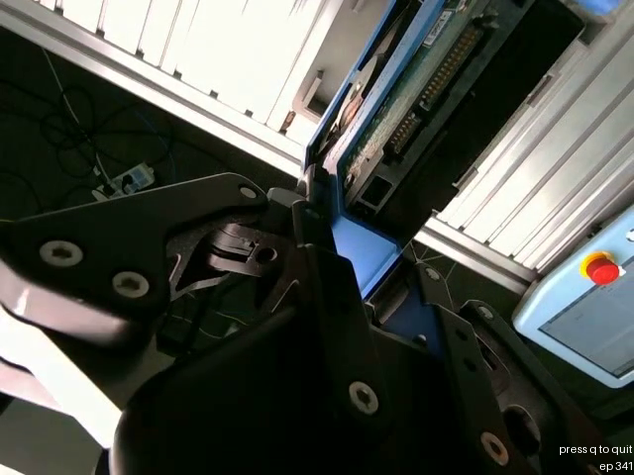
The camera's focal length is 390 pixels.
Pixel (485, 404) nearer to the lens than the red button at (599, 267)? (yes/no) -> yes
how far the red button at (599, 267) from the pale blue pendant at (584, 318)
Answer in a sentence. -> The direct distance between the red button at (599, 267) and the pale blue pendant at (584, 318) works out to 9.4 centimeters.
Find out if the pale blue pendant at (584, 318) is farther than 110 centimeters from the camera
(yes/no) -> no
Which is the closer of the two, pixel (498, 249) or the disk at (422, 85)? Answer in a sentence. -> In the comparison between pixel (498, 249) and the disk at (422, 85), the closer to the camera is the disk at (422, 85).
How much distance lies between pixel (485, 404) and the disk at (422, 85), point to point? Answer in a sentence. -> The straight-line distance between pixel (485, 404) and the disk at (422, 85) is 8.9 centimeters.
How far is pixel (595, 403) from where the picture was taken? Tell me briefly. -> The camera is separated from pixel (595, 403) by 189.8 centimeters.
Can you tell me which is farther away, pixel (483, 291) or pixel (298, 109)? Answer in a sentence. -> Measured from the camera, the farther of pixel (483, 291) and pixel (298, 109) is pixel (483, 291).
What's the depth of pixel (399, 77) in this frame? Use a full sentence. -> The distance between the camera and pixel (399, 77) comes out to 14.2 centimeters.
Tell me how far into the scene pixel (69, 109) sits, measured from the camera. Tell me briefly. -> Pixel (69, 109) appears at a camera distance of 125.2 centimeters.
